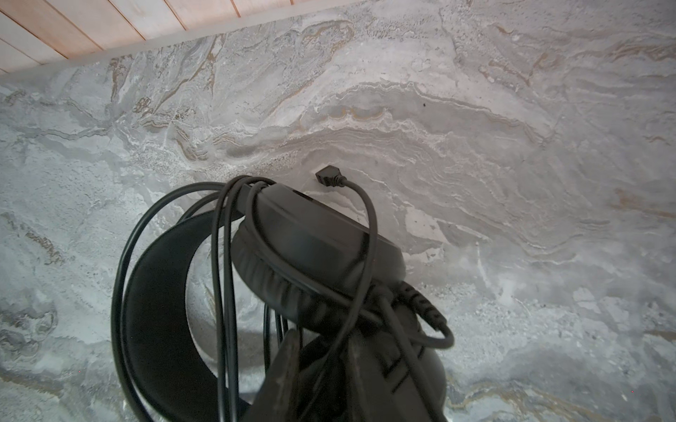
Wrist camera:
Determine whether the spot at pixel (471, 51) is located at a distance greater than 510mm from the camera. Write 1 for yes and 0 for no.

0

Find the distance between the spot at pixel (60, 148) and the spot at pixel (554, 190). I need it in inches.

19.8in

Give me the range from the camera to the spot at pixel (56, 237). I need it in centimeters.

26.0cm

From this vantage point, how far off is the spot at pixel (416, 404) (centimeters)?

8.9cm

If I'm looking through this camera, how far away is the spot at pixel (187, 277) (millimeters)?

217mm

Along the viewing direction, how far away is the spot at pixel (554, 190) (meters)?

0.173m

